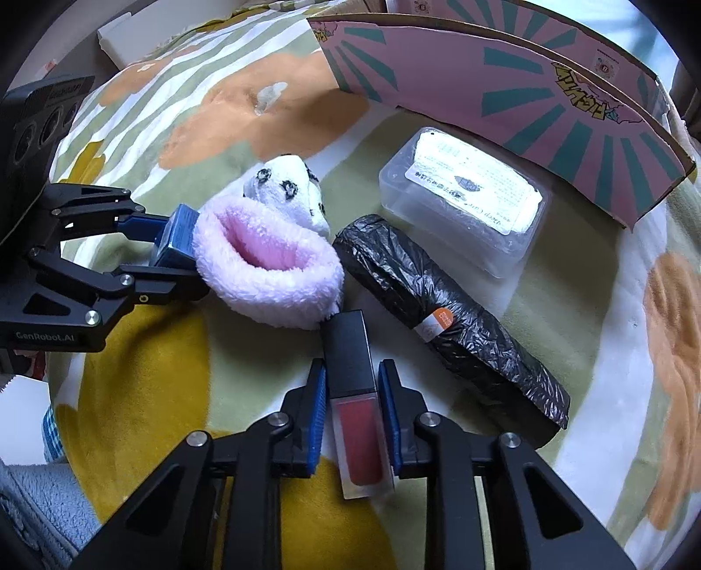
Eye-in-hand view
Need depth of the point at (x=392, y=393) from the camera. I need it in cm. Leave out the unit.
9.3
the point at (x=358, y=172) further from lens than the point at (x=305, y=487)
yep
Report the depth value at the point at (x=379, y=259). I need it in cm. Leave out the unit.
11.7
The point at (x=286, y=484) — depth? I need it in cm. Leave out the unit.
9.4
